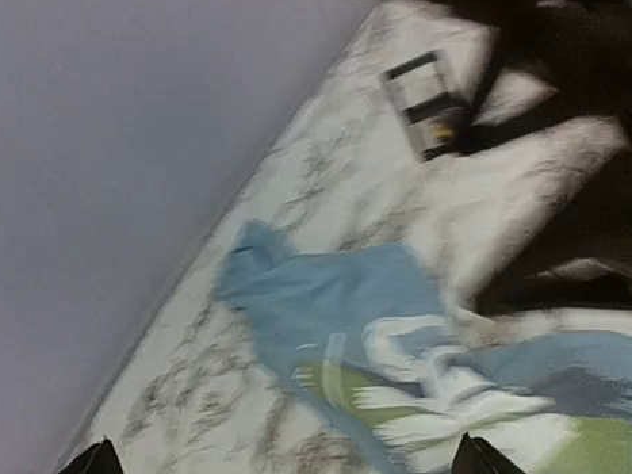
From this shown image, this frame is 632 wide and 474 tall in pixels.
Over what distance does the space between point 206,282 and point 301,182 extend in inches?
6.68

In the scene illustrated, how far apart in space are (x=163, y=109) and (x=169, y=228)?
15.2 centimetres

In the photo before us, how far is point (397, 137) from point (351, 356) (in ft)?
0.852

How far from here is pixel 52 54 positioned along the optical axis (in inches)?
15.29

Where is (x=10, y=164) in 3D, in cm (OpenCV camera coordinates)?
(-31.4, -7.5, 39.3)

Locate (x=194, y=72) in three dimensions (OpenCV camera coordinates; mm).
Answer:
(-146, -200, 517)

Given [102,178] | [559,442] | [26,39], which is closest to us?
[559,442]

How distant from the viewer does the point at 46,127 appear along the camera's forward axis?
411 millimetres

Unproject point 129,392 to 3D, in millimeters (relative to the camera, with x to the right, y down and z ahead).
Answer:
(-232, 196, 518)

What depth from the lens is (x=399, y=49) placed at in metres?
0.603

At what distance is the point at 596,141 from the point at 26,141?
0.582 metres

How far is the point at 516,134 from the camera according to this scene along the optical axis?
0.192 m

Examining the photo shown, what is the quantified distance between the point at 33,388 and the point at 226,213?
347mm

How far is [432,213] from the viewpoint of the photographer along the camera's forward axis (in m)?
0.451

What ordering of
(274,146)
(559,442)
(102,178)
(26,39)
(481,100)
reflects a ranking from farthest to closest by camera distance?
1. (274,146)
2. (102,178)
3. (26,39)
4. (559,442)
5. (481,100)

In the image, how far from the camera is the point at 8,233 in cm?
41.3

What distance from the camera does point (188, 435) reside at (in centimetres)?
44.8

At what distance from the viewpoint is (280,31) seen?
586 millimetres

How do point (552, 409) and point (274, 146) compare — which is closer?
point (552, 409)

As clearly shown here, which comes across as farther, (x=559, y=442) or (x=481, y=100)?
(x=559, y=442)

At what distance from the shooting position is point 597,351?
0.313 m

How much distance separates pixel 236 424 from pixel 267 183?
30.4cm
